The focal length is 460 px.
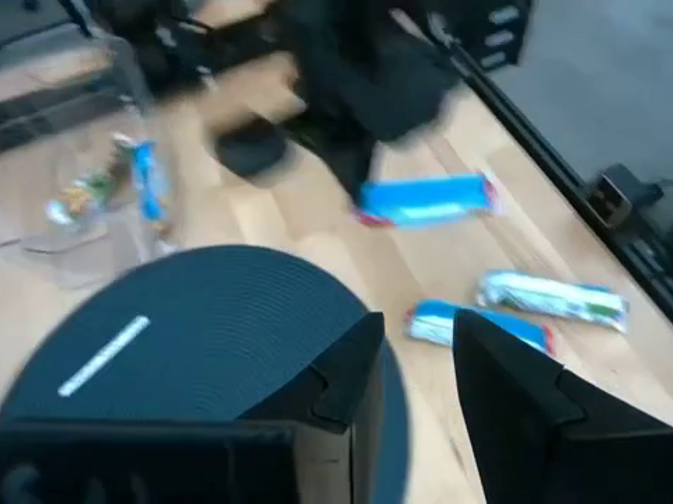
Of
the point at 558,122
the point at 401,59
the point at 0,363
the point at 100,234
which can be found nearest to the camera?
the point at 401,59

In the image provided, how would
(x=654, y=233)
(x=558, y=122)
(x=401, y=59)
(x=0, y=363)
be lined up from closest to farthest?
(x=401, y=59), (x=654, y=233), (x=0, y=363), (x=558, y=122)

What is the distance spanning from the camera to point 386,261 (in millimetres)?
464

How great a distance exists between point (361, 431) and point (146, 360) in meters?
0.422

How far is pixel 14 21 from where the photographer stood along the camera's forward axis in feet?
7.847

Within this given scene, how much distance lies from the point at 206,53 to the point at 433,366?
514 millimetres

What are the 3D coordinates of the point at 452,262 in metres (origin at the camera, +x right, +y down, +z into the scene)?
(0.117, 0.011, 0.453)

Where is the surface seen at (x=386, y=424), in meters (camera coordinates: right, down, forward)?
(0.043, 0.147, 0.381)

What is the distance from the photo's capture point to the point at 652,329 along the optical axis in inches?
15.45

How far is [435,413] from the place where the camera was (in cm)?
38.1

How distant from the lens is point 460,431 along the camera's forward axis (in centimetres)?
37.1

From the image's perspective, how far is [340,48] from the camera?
0.265 metres

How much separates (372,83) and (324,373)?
224 millimetres

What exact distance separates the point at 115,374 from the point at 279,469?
0.463 m

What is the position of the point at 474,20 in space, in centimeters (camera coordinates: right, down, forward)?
(22.5, -37.7, 72.4)

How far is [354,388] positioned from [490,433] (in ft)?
0.103

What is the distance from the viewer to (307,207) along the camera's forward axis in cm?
51.2

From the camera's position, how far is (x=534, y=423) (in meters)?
0.063

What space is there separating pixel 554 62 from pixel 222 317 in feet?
5.878

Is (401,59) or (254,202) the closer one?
(401,59)

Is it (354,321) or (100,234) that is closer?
(354,321)

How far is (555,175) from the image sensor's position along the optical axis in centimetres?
48.2

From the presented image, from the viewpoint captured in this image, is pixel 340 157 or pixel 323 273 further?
pixel 323 273
